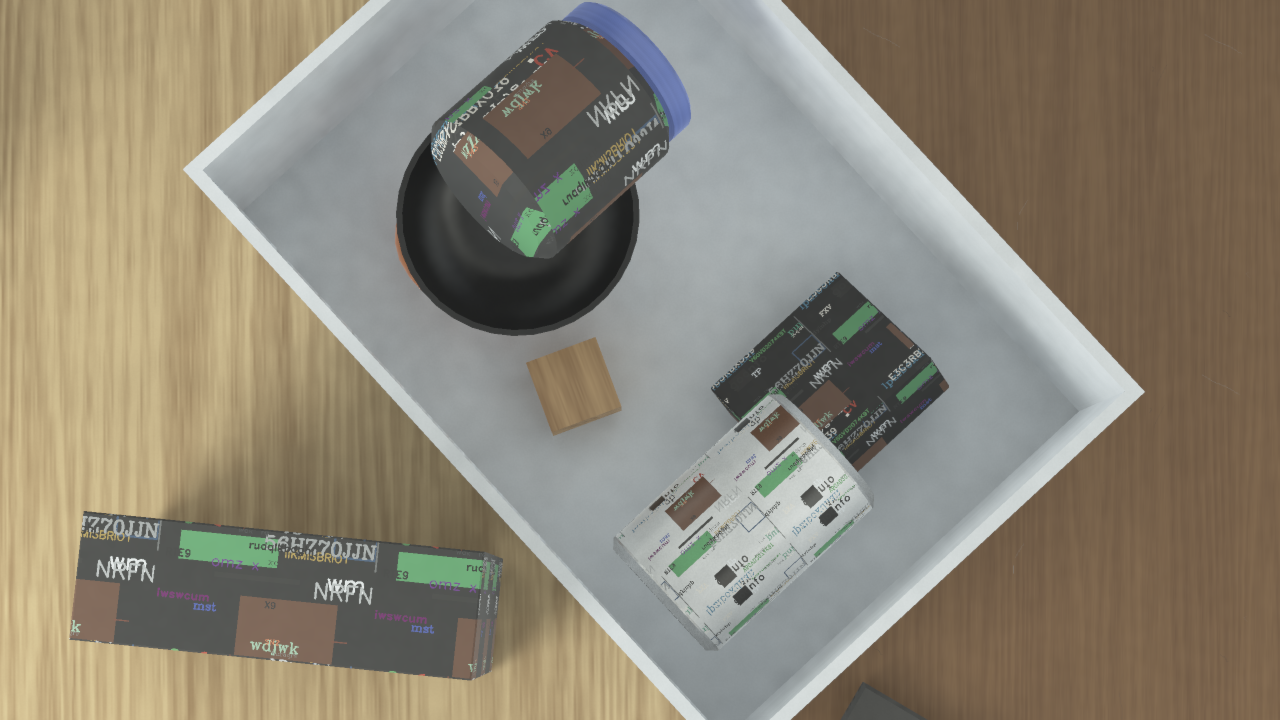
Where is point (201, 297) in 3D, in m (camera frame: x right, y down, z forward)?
(-0.226, -0.032, 1.786)

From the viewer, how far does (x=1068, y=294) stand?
5.872 ft

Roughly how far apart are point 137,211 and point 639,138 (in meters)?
0.317

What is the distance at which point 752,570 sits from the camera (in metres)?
1.637

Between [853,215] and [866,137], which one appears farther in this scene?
[853,215]

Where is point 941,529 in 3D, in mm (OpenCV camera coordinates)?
(154, 87, 1776)

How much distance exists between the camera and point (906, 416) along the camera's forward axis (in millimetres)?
1730

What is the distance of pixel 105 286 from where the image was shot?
1.786m

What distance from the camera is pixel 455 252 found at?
5.607 feet

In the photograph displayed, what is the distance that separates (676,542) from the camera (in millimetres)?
1635

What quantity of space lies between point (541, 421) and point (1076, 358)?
28.8 cm

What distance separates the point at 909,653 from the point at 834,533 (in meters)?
0.147

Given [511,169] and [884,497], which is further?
[884,497]

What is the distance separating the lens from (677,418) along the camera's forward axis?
5.837ft

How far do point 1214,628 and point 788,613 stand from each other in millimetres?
219

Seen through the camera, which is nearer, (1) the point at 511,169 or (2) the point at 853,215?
(1) the point at 511,169

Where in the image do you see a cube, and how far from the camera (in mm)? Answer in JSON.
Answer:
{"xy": [574, 386], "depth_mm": 1743}

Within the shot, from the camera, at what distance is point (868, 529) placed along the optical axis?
1.775 meters
